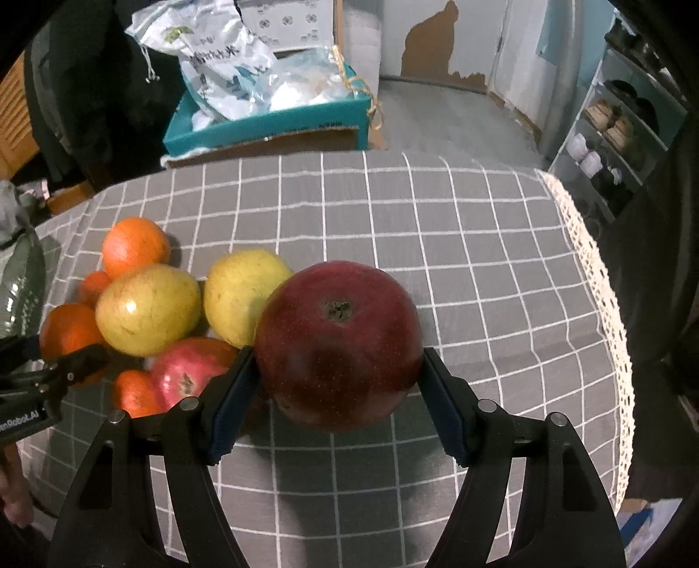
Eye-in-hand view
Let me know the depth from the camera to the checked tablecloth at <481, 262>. 209mm.
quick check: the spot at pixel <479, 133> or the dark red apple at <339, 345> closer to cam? The dark red apple at <339, 345>.
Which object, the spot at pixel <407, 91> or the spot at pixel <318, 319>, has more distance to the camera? The spot at pixel <407, 91>.
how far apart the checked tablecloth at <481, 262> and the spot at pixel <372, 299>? 164mm.
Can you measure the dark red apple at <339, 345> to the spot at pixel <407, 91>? 1498mm.
